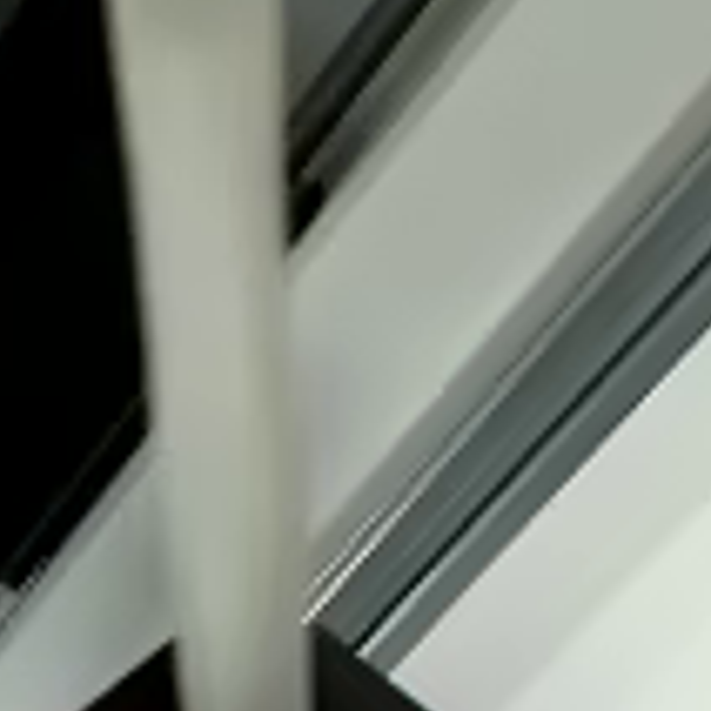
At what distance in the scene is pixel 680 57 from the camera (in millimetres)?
267

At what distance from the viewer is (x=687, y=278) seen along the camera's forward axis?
0.869 ft

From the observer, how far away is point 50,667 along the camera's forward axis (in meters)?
0.32

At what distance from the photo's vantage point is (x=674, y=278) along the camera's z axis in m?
0.27

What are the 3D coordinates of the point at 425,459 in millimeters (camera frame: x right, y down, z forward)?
(12, 19, 288)

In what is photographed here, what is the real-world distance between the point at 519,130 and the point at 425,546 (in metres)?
0.07

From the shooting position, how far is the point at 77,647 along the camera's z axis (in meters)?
0.31

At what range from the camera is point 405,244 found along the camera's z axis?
0.920 feet

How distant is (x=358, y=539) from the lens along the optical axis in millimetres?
294

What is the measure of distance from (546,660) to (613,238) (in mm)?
84

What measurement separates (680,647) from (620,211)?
0.08m

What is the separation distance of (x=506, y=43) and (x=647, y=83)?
24 mm

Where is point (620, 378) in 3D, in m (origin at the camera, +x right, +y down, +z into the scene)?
(0.043, 0.004, 0.271)

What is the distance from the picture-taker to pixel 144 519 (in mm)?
303

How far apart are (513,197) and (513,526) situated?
0.187ft

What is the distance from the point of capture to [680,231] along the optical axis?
0.26m

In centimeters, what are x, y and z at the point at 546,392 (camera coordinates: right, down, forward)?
(3.2, 0.6, 27.7)

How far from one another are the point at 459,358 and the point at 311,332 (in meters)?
0.03
